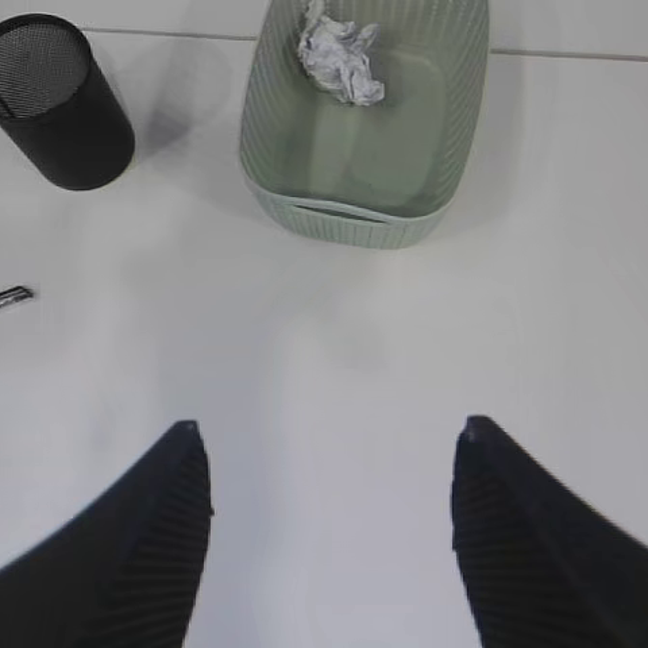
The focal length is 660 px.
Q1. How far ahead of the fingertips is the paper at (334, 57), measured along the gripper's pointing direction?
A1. 42.2 cm

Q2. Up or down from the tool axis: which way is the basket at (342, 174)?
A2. down

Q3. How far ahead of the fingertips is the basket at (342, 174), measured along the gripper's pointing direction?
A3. 41.8 cm

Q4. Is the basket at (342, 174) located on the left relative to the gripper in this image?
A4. no

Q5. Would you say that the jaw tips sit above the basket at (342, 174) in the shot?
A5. no

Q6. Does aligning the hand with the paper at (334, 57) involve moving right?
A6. yes

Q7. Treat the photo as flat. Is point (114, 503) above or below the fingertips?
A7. below

